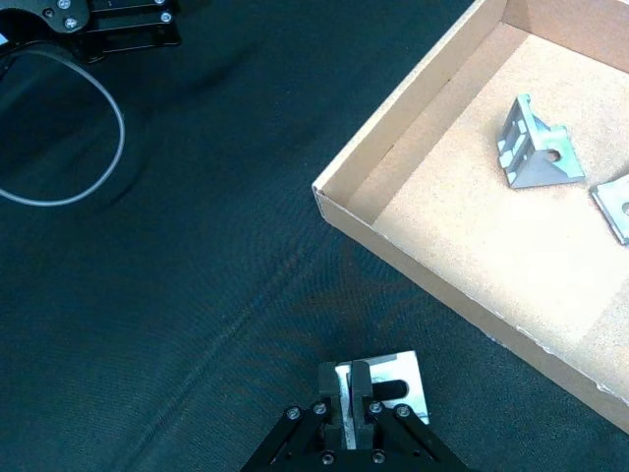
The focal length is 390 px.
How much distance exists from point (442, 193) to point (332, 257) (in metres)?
0.077

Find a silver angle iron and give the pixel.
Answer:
(398, 386)

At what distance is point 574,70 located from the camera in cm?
25.3

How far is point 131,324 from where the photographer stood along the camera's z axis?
0.233m

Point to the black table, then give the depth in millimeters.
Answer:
[178,256], 245 millimeters

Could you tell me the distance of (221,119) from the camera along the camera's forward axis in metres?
0.280

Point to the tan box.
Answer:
(413, 247)

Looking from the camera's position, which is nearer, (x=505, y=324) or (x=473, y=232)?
(x=505, y=324)

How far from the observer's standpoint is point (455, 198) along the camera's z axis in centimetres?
23.1

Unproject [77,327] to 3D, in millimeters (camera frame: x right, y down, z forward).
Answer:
(-146, 56, 237)

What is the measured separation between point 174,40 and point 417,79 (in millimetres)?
136

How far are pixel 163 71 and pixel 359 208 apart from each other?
7.82 inches

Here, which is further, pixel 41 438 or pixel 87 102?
pixel 87 102

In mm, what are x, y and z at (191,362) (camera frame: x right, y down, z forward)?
(-70, 71, 219)

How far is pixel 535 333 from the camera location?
0.198 metres

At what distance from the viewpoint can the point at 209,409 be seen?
209 mm

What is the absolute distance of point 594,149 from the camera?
9.09 inches

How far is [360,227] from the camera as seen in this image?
0.666ft

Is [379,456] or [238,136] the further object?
[238,136]

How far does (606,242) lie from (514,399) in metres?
0.101
